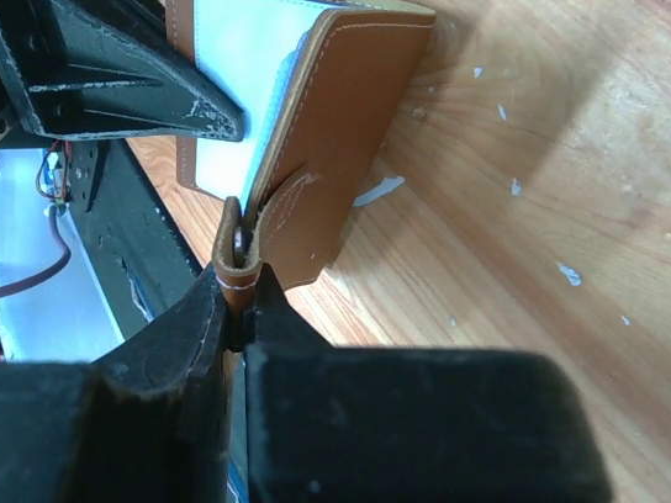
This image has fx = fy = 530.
> In this image, is the brown cover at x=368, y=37 less than 2 inches from the tips of the fingers? Yes or no?
no
> What distance is the white card from the camera at in inches?
6.7
